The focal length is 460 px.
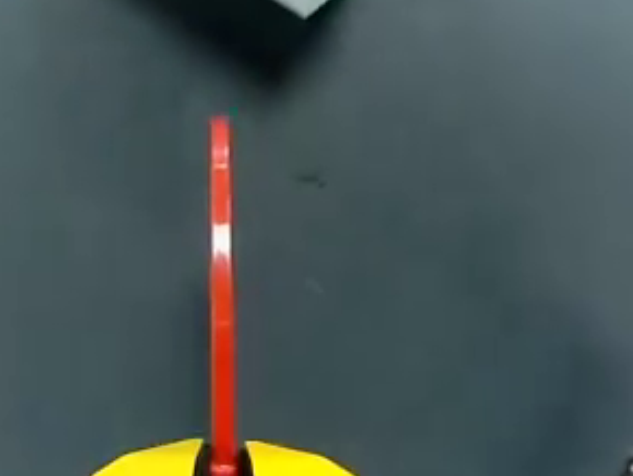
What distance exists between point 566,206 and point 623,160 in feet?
0.259

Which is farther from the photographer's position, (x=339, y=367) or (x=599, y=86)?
(x=599, y=86)

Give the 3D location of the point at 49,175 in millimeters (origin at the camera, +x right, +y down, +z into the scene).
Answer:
(-177, -43, 270)

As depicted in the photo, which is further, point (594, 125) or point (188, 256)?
point (594, 125)

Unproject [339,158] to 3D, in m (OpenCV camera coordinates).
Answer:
(0.015, -0.050, 0.288)

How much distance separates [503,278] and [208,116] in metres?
0.217

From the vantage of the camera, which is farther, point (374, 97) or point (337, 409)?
point (374, 97)

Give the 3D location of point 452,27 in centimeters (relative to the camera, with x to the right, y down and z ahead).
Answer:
(10.8, -15.6, 31.4)

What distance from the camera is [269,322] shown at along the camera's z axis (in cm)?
26.7

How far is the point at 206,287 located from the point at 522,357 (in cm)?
20.8

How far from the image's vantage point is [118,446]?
0.246 metres

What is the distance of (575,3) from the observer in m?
0.330

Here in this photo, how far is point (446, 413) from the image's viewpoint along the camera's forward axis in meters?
0.267

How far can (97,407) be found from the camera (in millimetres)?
248

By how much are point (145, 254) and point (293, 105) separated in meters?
0.134

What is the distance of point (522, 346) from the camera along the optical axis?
277 millimetres

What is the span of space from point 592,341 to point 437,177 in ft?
0.534

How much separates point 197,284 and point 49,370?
11.4 cm

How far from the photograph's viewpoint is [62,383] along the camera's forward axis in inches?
9.77

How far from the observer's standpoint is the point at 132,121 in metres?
0.281

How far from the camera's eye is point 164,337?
260mm
